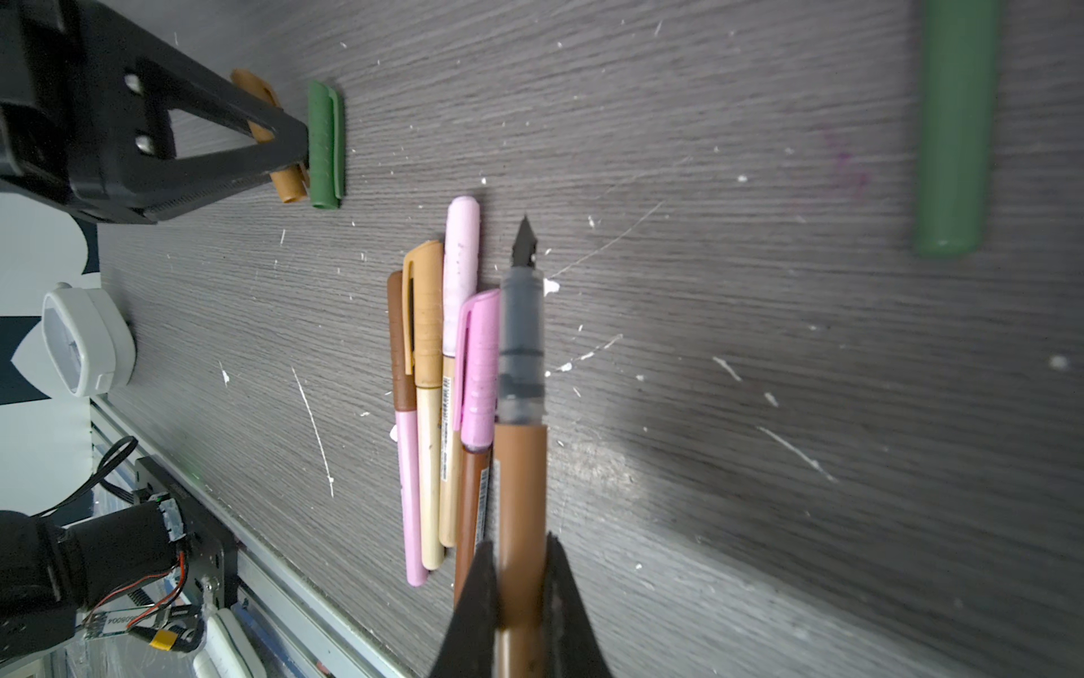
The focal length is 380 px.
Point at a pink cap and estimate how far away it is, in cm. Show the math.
Pixel: (480, 316)
Endpoints: (470, 449), (481, 293)
Size in pixels = sqrt((481 - 470)^2 + (449 - 293)^2) = 156 px
True size: about 5.7 cm
Distance = focal length * true size / size in pixels = 380 * 5.7 / 156 = 13.9 cm
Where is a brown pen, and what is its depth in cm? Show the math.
Pixel: (521, 382)
Endpoints: (494, 447), (547, 448)
Size in pixels = sqrt((547 - 494)^2 + (448 - 447)^2) = 53 px
True size: about 1.1 cm
Distance = focal length * true size / size in pixels = 380 * 1.1 / 53 = 7.9 cm
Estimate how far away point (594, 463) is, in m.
0.136
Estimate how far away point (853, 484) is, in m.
0.099
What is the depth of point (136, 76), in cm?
15.1
